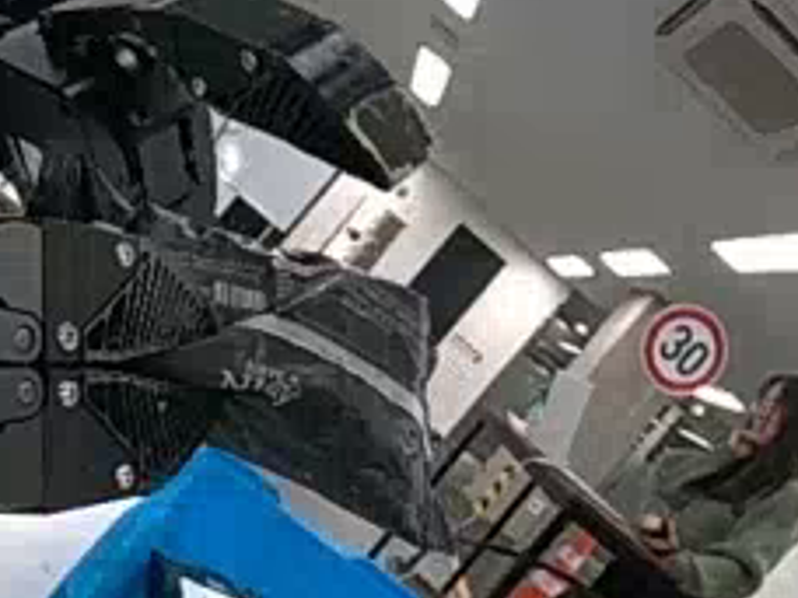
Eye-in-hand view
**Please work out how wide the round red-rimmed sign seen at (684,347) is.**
Approximately 44.5 centimeters.

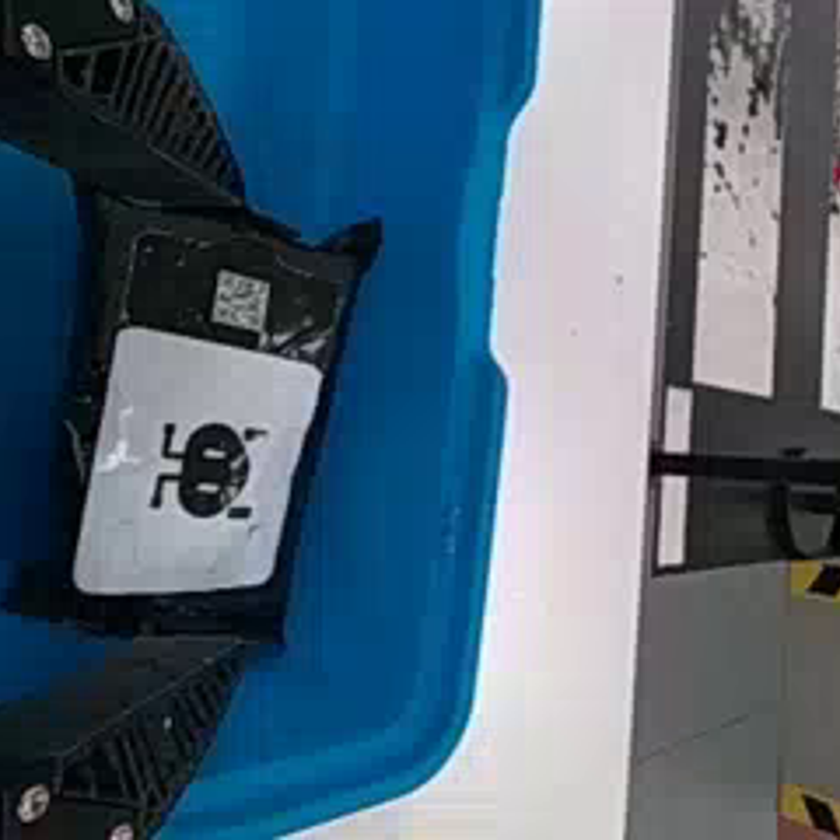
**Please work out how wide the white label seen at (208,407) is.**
Approximately 5.1 centimeters.

